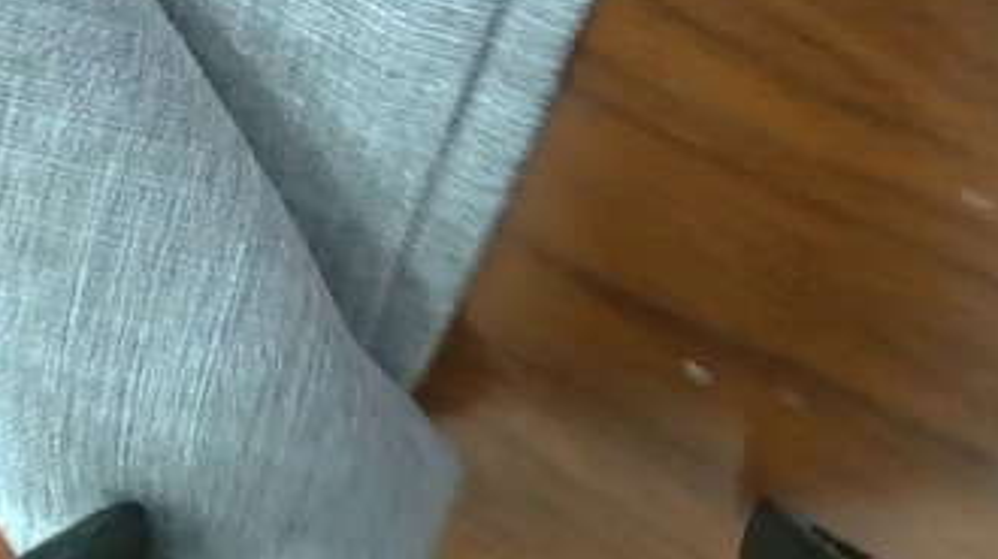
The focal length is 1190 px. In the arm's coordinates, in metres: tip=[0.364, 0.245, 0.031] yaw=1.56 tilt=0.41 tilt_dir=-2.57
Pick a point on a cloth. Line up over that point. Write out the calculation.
Cloth: pixel (116, 4)
Spot straight below the gripper: (442, 530)
Offset right in the picture ≈ -0.036 m
Offset up in the picture ≈ 0.063 m
Picture right, in the arm's axes = (cos(yaw), sin(yaw)) = (cos(1.56), sin(1.56)) = (0.011, 1.000)
Picture up, in the arm's axes = (-sin(yaw), cos(yaw)) = (-1.000, 0.011)
Move = offset right × picture right + offset up × picture up = -0.036 × (0.011, 1.000) + 0.063 × (-1.000, 0.011) = (-0.063, -0.035) m
Target = tip + move = (0.364, 0.245) + (-0.063, -0.035) = (0.301, 0.210) m
Length of the move = √((-0.063)² + (-0.035)²) = 0.072 m
Already lined up (within 0.02 m)? 0.072 ≥ 0.02, so no
